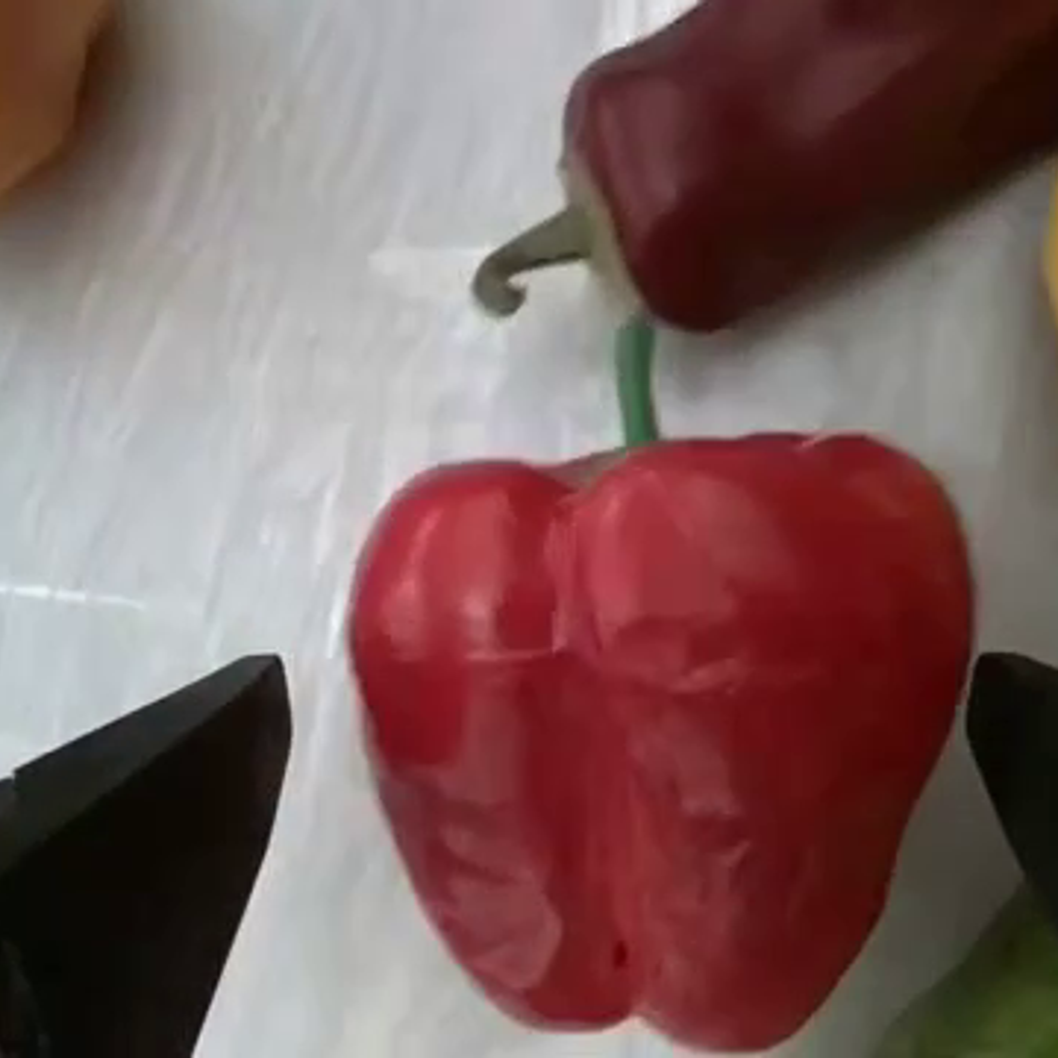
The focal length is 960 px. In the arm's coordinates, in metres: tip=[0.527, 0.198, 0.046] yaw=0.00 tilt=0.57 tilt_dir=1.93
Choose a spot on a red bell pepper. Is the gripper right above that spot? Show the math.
Red bell pepper: at (665, 721)
Where the gripper would land: (629, 704)
Offset right in the picture ≈ 0.006 m
Offset up in the picture ≈ -0.002 m
Picture right, in the arm's axes = (cos(yaw), sin(yaw)) = (cos(0.00), sin(0.00)) = (1.000, 0.000)
Picture up, in the arm's axes = (-sin(yaw), cos(yaw)) = (0.000, 1.000)
Move = offset right · picture right + offset up · picture up = 0.006 · (1.000, 0.000) + (-0.002) · (0.000, 1.000) = (0.006, -0.002) m
New position = tip + move = (0.527, 0.198) + (0.006, -0.002) = (0.533, 0.196) m
Length of the move = √(0.006² + (-0.002)²) = 0.006 m
Lined up (within 0.02 m)? 0.006 < 0.02, so yes
